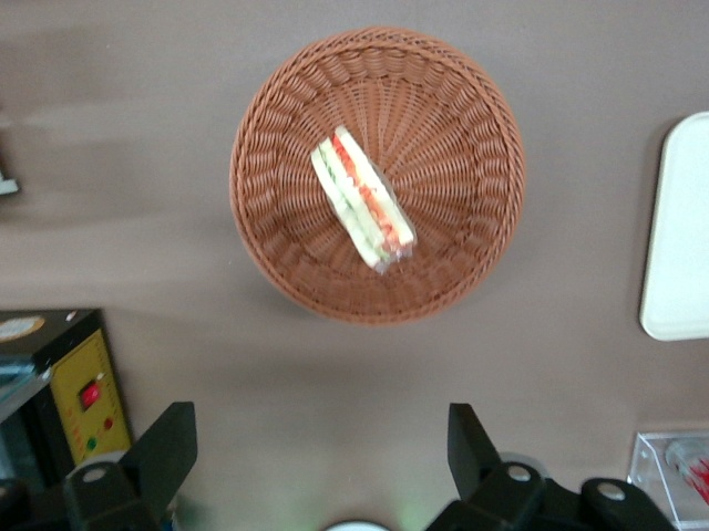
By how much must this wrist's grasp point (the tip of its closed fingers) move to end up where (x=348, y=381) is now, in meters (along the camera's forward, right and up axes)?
(0.401, 0.000, -0.092)

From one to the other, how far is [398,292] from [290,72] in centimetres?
25.2

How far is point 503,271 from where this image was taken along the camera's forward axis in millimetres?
513

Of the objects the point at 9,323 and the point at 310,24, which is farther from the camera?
the point at 9,323

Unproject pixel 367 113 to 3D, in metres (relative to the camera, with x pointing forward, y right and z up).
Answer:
(0.446, 0.010, 0.165)

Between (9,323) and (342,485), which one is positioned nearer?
(9,323)

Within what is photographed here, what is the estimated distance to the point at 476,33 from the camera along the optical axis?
431 millimetres

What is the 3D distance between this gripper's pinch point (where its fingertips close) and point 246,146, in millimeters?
319

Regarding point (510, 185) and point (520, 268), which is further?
point (520, 268)

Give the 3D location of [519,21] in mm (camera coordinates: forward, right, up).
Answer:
(427, 162, 250)

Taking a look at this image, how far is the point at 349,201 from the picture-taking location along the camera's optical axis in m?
0.399

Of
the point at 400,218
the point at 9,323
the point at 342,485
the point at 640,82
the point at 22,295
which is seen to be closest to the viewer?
the point at 400,218

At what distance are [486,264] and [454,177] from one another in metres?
0.100

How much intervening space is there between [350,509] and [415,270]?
0.392 metres

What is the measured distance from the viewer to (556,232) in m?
0.497

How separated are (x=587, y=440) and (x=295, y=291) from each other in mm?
461

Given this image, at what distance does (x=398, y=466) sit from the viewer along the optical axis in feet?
2.000

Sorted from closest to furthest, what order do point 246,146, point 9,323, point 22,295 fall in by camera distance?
1. point 246,146
2. point 9,323
3. point 22,295

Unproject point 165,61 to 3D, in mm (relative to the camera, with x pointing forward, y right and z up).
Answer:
(441, -198, 217)

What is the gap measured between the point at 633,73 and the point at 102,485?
54.8 cm

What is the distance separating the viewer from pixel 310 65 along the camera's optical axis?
395 mm

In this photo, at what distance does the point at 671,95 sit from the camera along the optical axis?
1.471 feet

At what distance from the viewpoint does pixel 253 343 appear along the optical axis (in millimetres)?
548

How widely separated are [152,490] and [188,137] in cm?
42.5

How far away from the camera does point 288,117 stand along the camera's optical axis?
1.452ft

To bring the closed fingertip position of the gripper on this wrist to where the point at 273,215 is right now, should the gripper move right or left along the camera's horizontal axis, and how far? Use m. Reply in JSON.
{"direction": "left", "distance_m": 0.081}

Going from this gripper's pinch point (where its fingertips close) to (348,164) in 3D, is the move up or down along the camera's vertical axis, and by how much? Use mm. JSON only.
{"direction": "up", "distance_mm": 155}
